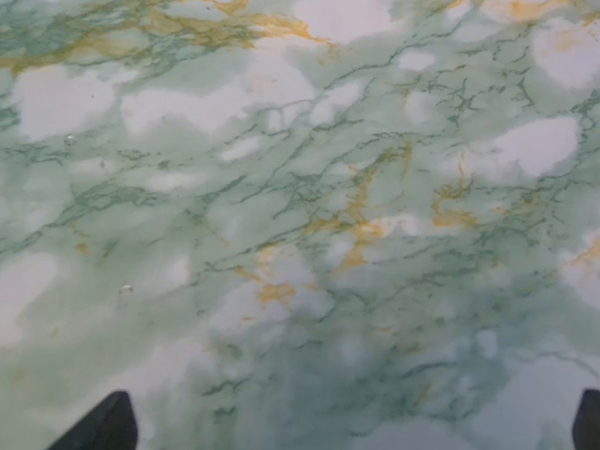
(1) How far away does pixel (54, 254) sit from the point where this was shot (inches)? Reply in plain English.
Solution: The camera is separated from pixel (54, 254) by 6.9 in.
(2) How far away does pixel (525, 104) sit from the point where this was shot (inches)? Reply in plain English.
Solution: The camera is separated from pixel (525, 104) by 7.5 in.
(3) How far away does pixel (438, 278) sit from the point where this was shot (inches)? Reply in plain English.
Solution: The camera is separated from pixel (438, 278) by 6.3 in.
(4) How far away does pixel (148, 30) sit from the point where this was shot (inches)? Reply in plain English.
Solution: The camera is separated from pixel (148, 30) by 8.7 in.
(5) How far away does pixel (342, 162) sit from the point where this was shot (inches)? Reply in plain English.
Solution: The camera is separated from pixel (342, 162) by 7.2 in.
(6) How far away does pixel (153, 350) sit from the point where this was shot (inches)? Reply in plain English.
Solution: The camera is separated from pixel (153, 350) by 6.2 in.
